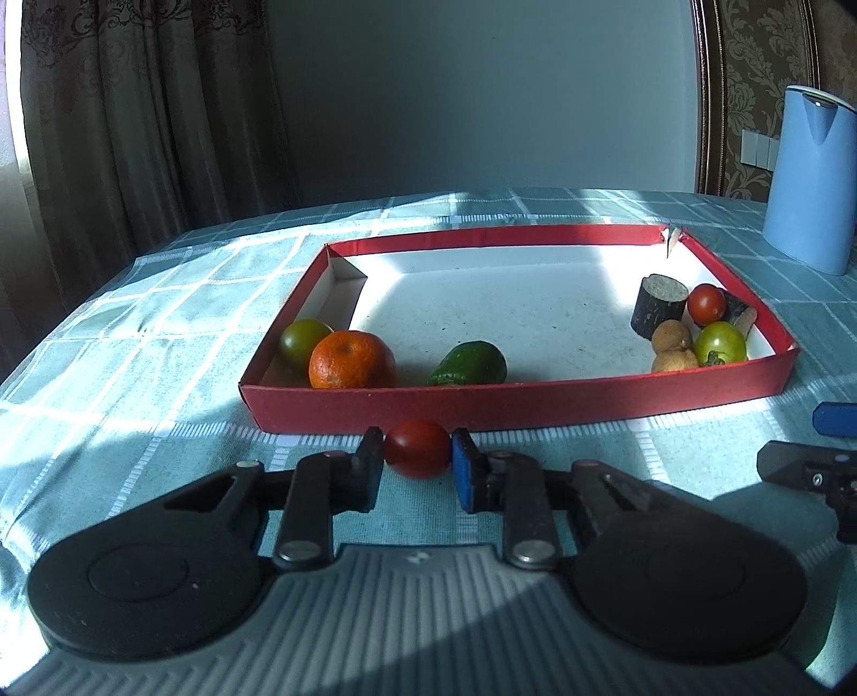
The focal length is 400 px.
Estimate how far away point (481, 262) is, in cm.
32.7
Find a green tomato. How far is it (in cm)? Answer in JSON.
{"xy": [719, 343], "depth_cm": 17.7}
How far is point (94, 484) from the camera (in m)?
0.16
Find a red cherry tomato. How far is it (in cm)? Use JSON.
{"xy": [416, 448], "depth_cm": 13.6}
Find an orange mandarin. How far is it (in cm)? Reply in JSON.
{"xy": [351, 360], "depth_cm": 18.8}
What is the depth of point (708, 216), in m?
0.44
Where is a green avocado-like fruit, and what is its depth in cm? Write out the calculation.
Location: (470, 365)
Endpoints: (439, 364), (505, 361)
Size in the image = √((505 - 439)² + (364 - 361)²) = 66 px
Real size ≈ 3.2 cm
Depth = focal length × real size / size in the image = 400 × 3.2 / 66 = 19.4 cm
